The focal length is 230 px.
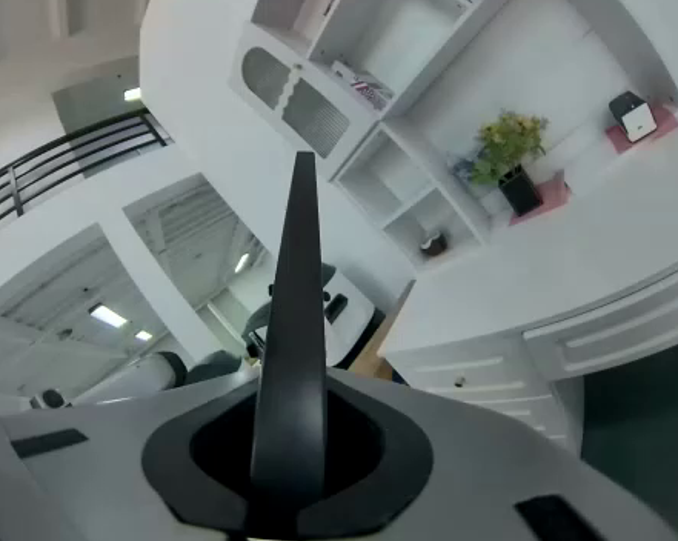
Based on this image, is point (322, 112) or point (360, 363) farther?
point (360, 363)

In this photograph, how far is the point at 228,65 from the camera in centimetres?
97.3

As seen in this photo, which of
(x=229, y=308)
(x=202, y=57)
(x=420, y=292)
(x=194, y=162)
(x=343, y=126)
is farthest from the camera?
(x=229, y=308)

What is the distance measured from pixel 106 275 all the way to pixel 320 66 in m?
3.036

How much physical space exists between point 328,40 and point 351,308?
1.101 m

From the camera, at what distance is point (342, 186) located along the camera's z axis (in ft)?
2.738

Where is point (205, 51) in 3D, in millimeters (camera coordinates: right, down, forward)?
(-819, -1413, 958)

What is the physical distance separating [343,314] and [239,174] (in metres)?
1.246

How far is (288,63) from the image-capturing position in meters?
0.598

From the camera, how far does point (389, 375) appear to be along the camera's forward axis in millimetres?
773

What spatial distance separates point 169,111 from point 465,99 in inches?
90.84

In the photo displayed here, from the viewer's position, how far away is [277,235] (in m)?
1.680

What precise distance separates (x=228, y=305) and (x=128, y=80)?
6187mm

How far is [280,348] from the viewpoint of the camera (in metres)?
0.083

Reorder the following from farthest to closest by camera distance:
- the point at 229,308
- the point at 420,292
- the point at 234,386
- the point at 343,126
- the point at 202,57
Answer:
the point at 229,308
the point at 202,57
the point at 420,292
the point at 343,126
the point at 234,386

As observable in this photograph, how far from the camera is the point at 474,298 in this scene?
547 millimetres

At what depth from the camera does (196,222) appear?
8.729 feet

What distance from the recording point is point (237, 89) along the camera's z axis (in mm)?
755

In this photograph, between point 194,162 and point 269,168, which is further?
point 194,162

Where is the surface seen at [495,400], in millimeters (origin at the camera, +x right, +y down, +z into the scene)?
(410, 337, 520)

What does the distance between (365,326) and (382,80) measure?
1064 millimetres

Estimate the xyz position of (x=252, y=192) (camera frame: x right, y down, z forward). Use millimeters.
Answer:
(-617, -562, 1541)

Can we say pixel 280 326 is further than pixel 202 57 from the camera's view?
No
